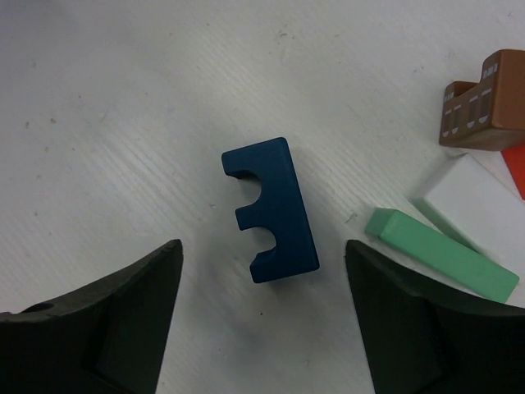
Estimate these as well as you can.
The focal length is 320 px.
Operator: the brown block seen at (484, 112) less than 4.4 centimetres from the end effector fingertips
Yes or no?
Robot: No.
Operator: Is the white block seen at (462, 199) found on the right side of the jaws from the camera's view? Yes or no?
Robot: Yes.
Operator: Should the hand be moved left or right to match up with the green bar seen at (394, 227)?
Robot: Right!
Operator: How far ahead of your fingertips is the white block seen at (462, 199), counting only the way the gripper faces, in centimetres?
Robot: Approximately 1.5 centimetres.
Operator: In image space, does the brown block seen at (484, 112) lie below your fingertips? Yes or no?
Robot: No.
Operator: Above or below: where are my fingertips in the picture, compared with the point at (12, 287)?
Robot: The fingertips appear above the point at (12, 287) in the picture.
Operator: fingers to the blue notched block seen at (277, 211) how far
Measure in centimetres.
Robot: Estimated at 1.8 centimetres.
